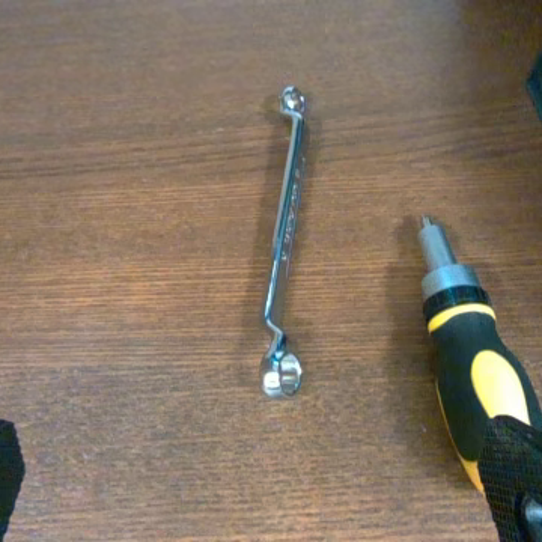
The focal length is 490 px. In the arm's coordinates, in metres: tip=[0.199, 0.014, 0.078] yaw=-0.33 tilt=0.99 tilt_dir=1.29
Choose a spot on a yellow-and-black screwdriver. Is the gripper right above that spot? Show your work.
Yellow-and-black screwdriver: at (485, 390)
Going straight down, the gripper lands at: (272, 497)
Gap right in the picture ~ 0.072 m
Gap up in the picture ~ 0.028 m
Picture right, in the arm's axes = (cos(yaw), sin(yaw)) = (cos(-0.33), sin(-0.33)) = (0.946, -0.324)
Picture up, in the arm's axes = (-sin(yaw), cos(yaw)) = (0.324, 0.946)
Move = gap right * picture right + gap up * picture up = 0.072 * (0.946, -0.324) + 0.028 * (0.324, 0.946) = (0.077, 0.003) m
New position = tip + move = (0.199, 0.014) + (0.077, 0.003) = (0.276, 0.017) m
Length of the move = sqrt(0.077**2 + 0.003**2) = 0.077 m
Lined up (within 0.02 m)? 0.077 >= 0.02, so no
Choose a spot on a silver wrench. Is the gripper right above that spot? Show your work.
Silver wrench: at (280, 371)
Going straight down, the gripper lands at: (272, 497)
Gap right in the picture ~ 0.005 m
Gap up in the picture ~ 0.045 m
Picture right, in the arm's axes = (cos(yaw), sin(yaw)) = (cos(-0.33), sin(-0.33)) = (0.946, -0.324)
Picture up, in the arm's axes = (-sin(yaw), cos(yaw)) = (0.324, 0.946)
Move = gap right * picture right + gap up * picture up = 0.005 * (0.946, -0.324) + 0.045 * (0.324, 0.946) = (0.019, 0.041) m
New position = tip + move = (0.199, 0.014) + (0.019, 0.041) = (0.218, 0.055) m
Length of the move = sqrt(0.019**2 + 0.041**2) = 0.045 m
Lined up (within 0.02 m)? 0.045 >= 0.02, so no
